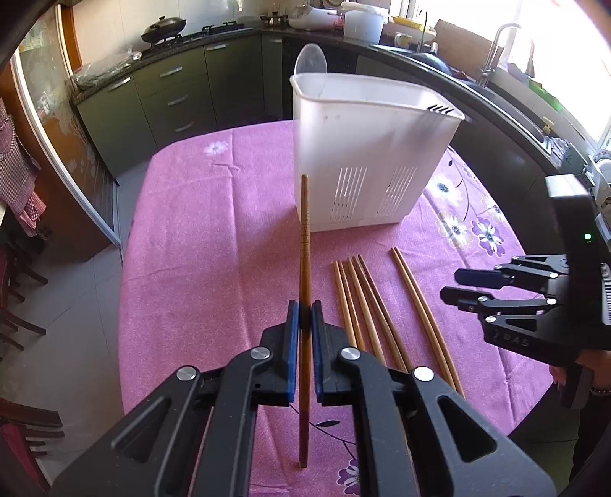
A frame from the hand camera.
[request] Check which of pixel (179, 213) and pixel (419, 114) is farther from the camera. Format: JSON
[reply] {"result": "pixel (179, 213)"}
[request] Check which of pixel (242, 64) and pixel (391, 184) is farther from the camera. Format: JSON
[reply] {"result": "pixel (242, 64)"}
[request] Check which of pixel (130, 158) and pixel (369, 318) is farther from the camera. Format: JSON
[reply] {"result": "pixel (130, 158)"}
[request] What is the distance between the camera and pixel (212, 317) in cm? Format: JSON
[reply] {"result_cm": 21.1}
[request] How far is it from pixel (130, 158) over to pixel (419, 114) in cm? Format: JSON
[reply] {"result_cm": 178.9}
